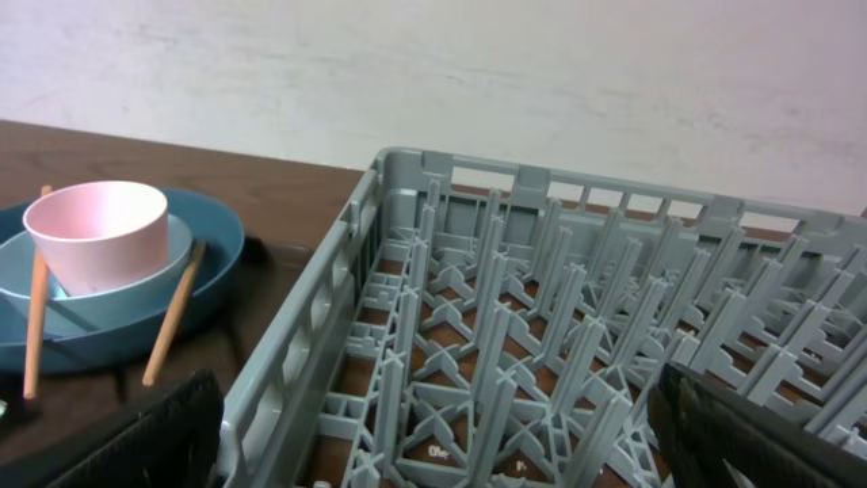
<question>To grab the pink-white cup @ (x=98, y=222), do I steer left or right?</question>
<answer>left</answer>
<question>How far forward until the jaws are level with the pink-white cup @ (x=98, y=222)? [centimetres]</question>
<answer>20.4</answer>
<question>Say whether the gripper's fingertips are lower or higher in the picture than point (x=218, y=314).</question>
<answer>lower</answer>
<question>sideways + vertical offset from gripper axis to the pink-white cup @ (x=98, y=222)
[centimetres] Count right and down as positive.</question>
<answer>-22.9, 4.1</answer>
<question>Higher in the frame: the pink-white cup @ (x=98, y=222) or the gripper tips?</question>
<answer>the pink-white cup @ (x=98, y=222)</answer>
